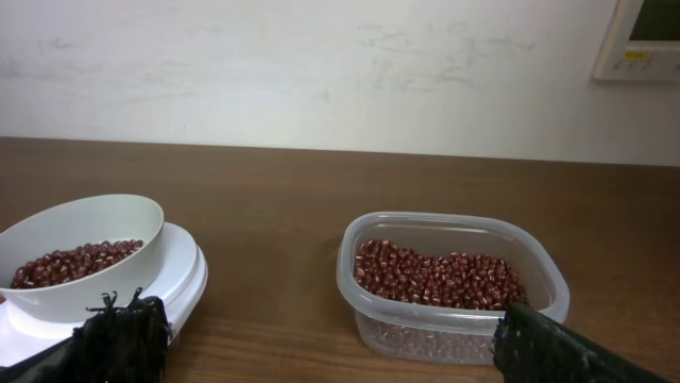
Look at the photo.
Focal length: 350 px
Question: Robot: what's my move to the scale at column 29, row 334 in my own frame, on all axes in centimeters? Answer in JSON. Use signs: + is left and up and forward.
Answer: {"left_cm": 22.2, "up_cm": -12.5, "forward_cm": 10.8}

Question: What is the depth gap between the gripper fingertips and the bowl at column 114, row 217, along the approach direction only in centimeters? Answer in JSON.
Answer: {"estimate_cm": 20.6}

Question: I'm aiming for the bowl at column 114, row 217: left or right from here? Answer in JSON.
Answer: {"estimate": "left"}

